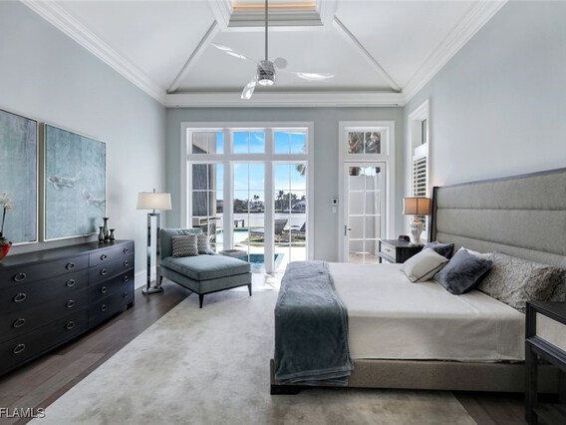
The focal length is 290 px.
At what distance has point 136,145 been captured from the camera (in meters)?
4.55

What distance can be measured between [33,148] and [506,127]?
4361mm

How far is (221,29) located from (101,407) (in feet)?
14.0

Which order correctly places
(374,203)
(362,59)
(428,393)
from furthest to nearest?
(374,203) → (362,59) → (428,393)

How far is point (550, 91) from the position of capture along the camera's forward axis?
205 centimetres

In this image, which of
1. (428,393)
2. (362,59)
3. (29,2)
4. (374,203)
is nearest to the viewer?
(428,393)

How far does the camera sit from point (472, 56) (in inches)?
118

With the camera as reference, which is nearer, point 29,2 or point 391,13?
point 29,2

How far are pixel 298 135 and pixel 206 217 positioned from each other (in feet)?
7.59

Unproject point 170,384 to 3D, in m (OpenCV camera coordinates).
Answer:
(-0.81, 1.25, 2.13)

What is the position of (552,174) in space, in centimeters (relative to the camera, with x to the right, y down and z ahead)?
(191, -27, 196)

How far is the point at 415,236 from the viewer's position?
4024 mm

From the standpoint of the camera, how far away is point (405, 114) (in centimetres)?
505

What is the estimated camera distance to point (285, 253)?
5.43 metres

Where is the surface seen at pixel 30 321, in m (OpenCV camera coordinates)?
(-1.96, 0.85, 2.33)

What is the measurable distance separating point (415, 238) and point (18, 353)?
4.31 meters

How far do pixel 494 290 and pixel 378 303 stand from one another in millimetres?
931

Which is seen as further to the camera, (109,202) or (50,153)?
(109,202)

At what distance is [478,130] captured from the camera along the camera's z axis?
2.91 meters

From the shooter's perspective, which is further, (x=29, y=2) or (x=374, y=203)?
(x=374, y=203)

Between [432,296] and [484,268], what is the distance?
19.5 inches

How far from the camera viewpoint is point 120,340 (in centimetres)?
285

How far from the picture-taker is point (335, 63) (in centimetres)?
454
